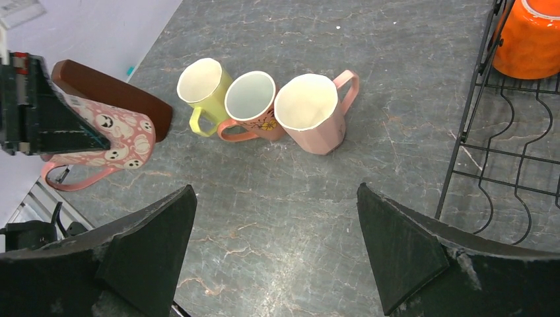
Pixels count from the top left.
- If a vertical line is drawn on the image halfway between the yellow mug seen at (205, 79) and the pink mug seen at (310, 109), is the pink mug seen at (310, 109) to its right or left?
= right
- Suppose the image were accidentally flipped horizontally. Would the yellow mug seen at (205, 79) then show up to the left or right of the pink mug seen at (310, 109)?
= right
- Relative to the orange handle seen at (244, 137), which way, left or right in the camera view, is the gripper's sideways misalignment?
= right
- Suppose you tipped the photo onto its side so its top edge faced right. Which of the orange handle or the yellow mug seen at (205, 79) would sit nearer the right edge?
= the yellow mug
